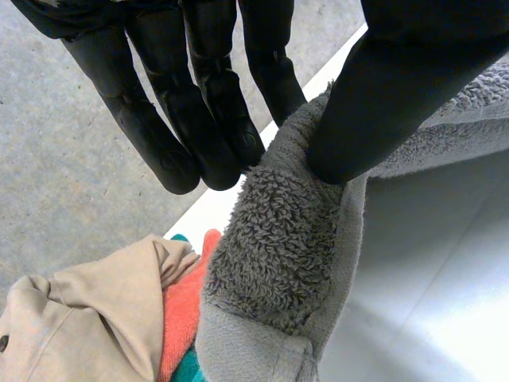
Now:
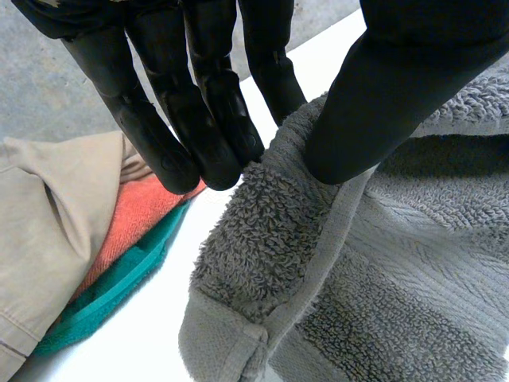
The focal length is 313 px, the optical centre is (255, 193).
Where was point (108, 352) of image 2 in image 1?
out of view
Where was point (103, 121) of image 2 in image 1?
[129, 223]
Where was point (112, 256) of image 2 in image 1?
[172, 367]
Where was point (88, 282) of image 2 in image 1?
out of view
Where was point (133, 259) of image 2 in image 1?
[191, 366]
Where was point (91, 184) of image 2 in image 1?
[138, 302]
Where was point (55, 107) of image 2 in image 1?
[85, 221]
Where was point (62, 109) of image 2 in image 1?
[91, 222]
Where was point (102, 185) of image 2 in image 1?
[148, 300]
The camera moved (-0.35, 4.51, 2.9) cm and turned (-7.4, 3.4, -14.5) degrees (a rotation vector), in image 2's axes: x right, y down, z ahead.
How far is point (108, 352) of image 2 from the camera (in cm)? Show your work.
In image 1: out of view, so can't triangulate
Depth: about 24.2 cm
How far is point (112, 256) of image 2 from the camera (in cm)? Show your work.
In image 1: (172, 367)
Lens distortion: small
Corrected for the turn = (172, 367) rotated by (7.4, -3.4, 14.5) degrees = (122, 294)
Shift in y = 294 - 256 = 38 px
Pixels from centre = 294 - 193 = 101 px
Depth = (focal length * move down - pixels from centre * move ahead) / shift = (313 * 4.51 - 101 * 2.9) / 38 = (1411.63 - 292.9) / 38 = 1118.73 / 38 = 29.4 cm
